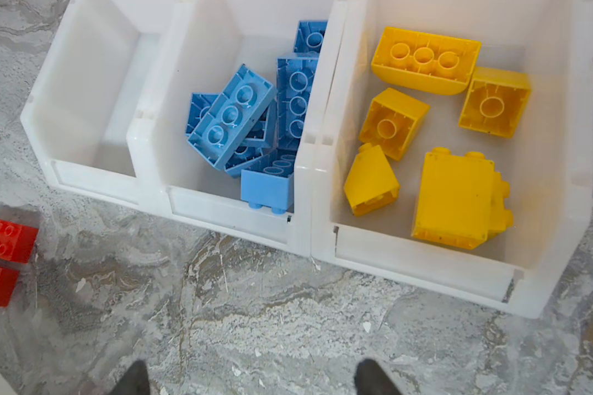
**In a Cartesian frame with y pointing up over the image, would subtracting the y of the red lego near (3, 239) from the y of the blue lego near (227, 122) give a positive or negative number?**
Positive.

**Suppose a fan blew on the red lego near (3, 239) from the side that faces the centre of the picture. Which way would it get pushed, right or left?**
Left.

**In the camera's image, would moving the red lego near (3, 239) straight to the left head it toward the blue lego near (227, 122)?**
No.

